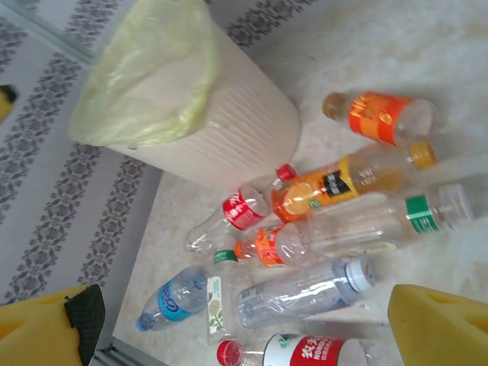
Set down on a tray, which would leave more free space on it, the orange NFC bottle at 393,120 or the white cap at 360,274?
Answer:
the white cap
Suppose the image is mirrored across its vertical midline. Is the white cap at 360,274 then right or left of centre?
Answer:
left
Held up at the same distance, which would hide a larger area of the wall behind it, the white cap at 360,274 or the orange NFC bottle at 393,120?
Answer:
the orange NFC bottle
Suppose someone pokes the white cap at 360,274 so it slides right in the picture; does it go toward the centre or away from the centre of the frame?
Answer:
away from the centre
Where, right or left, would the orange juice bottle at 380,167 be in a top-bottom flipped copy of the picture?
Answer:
right
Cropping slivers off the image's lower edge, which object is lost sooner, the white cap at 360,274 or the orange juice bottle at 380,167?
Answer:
the white cap
